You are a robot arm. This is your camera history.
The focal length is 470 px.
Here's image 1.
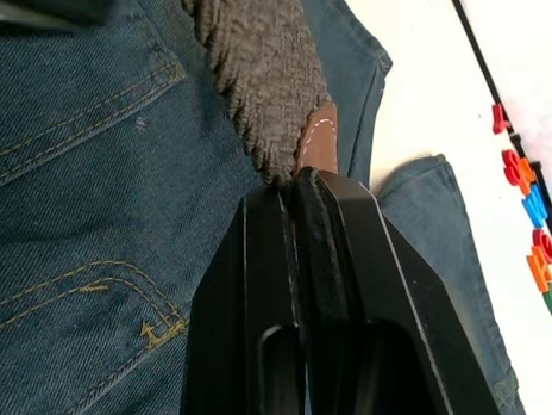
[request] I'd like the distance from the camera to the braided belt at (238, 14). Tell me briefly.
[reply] Roughly 7.7 cm from the viewpoint.
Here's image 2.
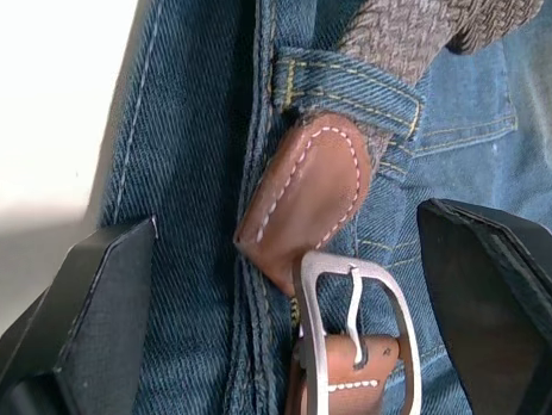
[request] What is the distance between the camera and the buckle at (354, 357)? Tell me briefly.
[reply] 9.8 cm or so.
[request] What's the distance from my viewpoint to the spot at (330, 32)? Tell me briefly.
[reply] Roughly 11.9 cm.
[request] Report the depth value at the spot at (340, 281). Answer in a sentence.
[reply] It's roughly 10.2 cm from the lens.
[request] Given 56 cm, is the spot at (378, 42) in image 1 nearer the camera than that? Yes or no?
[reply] yes
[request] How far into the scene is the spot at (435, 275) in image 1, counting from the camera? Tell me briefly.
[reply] Around 6.9 cm.
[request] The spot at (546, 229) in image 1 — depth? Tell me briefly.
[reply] 61.8 cm from the camera.
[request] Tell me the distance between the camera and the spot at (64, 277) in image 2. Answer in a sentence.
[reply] It's about 7.4 cm away.
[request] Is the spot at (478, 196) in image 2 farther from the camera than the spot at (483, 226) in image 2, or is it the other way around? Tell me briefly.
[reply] Looks like the spot at (478, 196) in image 2.
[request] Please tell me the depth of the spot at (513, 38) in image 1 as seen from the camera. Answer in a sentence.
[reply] Its depth is about 55.9 cm.
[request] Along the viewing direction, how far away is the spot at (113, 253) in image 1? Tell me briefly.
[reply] Approximately 18.0 cm.
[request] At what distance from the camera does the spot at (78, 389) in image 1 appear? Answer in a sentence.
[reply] It's about 15.4 cm away.
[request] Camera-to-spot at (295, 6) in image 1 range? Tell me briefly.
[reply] Roughly 9.9 cm from the viewpoint.
